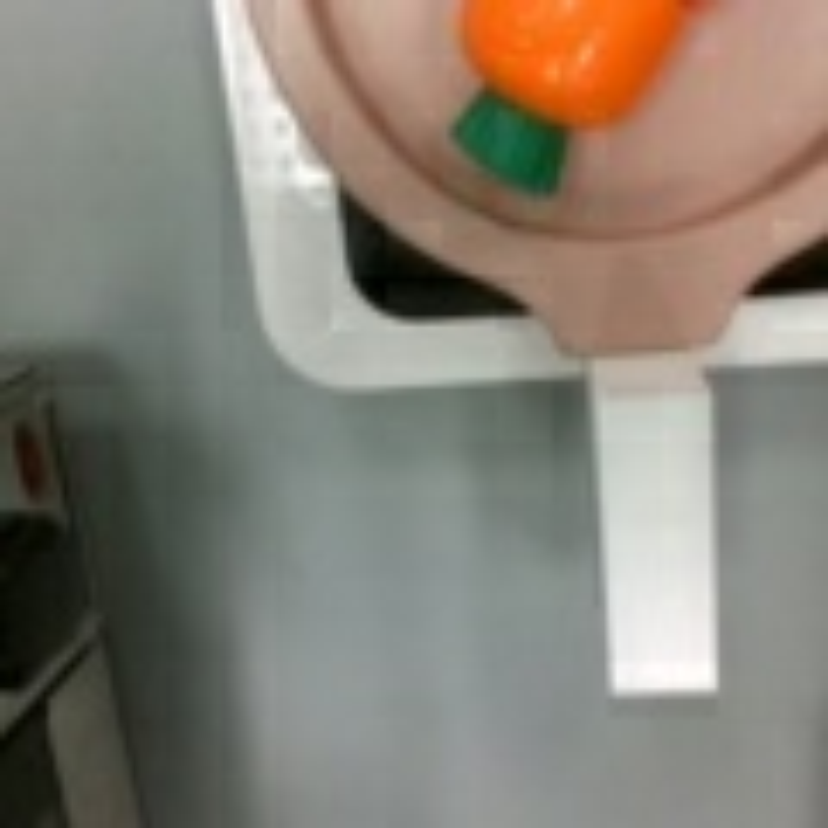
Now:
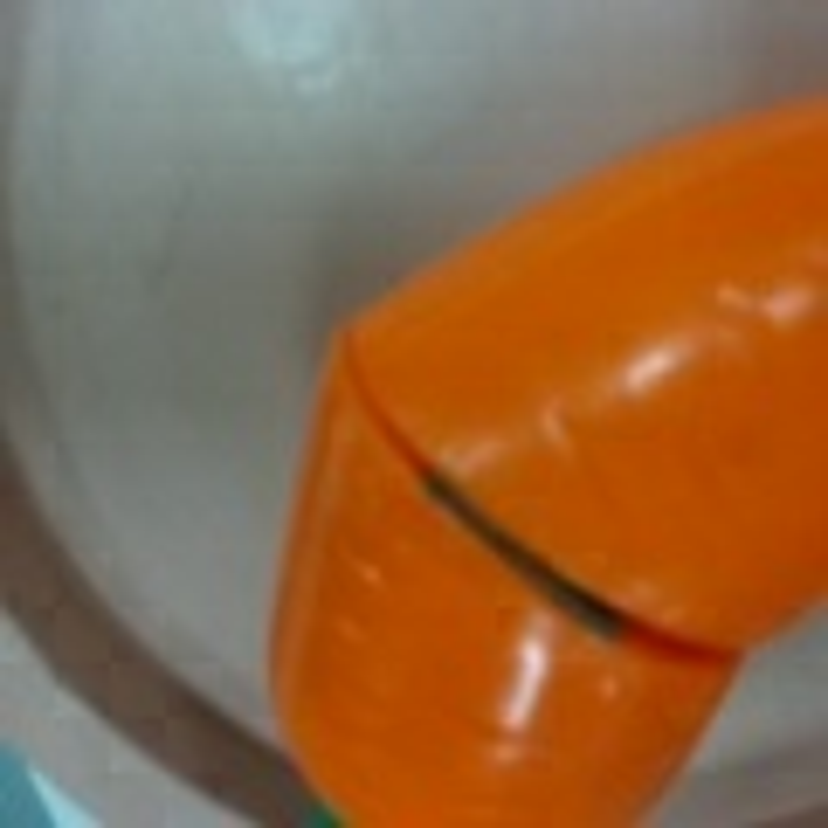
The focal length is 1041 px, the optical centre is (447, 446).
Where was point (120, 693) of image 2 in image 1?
[344, 83]
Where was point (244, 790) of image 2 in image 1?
[399, 153]
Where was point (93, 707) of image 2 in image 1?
[333, 80]
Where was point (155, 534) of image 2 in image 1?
[373, 3]
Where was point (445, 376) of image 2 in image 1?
out of view
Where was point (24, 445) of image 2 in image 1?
out of view
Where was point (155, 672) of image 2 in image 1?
[356, 87]
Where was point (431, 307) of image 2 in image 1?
out of view
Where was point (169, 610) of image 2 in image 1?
[369, 54]
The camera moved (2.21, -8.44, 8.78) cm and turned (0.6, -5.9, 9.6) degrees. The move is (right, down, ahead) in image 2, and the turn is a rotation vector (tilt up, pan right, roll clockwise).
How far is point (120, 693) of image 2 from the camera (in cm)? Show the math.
Match in image 1: (344, 83)
Lens distortion: small
Without the rotation = (344, 83) rotated by (-0.6, 5.9, -9.6) degrees = (394, 111)
Parallax in y = 111 - 693 = -582 px
Pixels from centre = 111 - 446 = -335 px
Depth = (focal length * move down - pixels from centre * move ahead) / parallax = (1041 * (-8.44) - (-335) * 8.78) / (-582) = (-8786.04 - (-2941.3)) / (-582) = -5844.74 / (-582) = 10.0 cm
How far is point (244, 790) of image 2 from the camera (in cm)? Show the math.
Match in image 1: (399, 153)
Lens distortion: small
Without the rotation = (399, 153) rotated by (-0.6, 5.9, -9.6) degrees = (459, 168)
Parallax in y = 168 - 790 = -622 px
Pixels from centre = 168 - 446 = -278 px
Depth = (focal length * move down - pixels from centre * move ahead) / parallax = (1041 * (-8.44) - (-278) * 8.78) / (-622) = (-8786.04 - (-2440.84)) / (-622) = -6345.2 / (-622) = 10.2 cm
